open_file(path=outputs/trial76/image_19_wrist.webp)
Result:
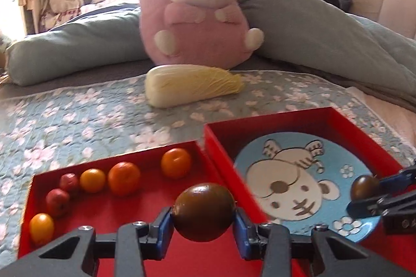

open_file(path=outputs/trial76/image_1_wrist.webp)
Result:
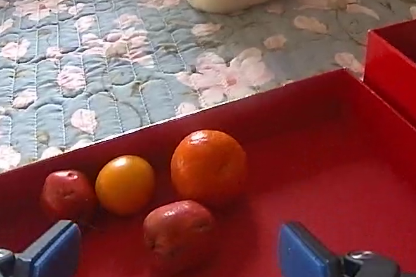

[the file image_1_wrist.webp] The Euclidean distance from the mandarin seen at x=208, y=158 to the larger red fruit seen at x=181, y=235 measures 4 cm.
